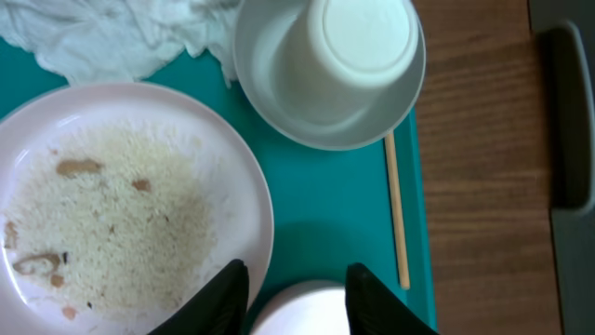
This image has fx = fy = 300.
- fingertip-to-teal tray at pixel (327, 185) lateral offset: right: 23 mm
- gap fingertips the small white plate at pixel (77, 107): 176 mm
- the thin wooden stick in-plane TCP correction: right: 84 mm; down: 113 mm
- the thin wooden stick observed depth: 237 mm
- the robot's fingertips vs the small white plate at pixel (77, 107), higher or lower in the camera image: lower
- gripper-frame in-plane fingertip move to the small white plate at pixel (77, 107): left: 135 mm; up: 25 mm
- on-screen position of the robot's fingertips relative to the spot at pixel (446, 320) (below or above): above
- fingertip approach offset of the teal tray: 128 mm
